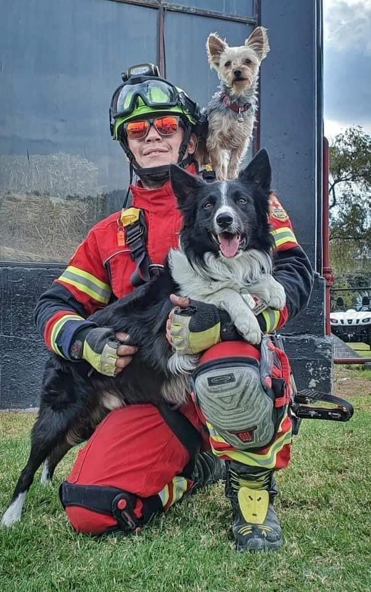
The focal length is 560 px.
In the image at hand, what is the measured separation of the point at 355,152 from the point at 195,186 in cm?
1973

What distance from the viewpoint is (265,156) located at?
7.73 feet

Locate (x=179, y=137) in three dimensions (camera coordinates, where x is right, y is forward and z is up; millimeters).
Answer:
(-29, 2768, 777)

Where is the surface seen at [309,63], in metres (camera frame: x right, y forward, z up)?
(1.25, 5.70, 2.36)

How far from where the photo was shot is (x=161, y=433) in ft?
7.98

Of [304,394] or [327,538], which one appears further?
[304,394]

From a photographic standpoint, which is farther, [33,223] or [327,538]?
[33,223]

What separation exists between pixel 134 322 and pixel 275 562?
1.11m

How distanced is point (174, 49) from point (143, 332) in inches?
172

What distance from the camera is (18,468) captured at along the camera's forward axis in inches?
121

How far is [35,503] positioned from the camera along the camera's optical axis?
99.3 inches

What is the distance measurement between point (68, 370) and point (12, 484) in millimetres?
754

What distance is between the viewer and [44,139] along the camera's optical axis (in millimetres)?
5594

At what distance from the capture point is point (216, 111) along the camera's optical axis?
341cm

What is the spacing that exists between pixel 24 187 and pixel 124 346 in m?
3.65

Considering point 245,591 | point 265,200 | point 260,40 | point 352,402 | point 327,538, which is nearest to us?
point 245,591

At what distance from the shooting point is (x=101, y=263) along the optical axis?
2.63 m

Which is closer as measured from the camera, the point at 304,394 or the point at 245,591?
the point at 245,591

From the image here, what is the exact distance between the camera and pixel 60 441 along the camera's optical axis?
2527 mm

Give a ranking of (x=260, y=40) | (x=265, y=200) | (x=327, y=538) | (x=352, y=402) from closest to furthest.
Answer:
1. (x=327, y=538)
2. (x=265, y=200)
3. (x=260, y=40)
4. (x=352, y=402)

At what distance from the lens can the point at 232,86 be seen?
370 centimetres

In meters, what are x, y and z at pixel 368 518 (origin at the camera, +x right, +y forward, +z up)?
(0.73, 2.26, -0.89)

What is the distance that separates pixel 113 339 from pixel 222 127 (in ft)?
5.14
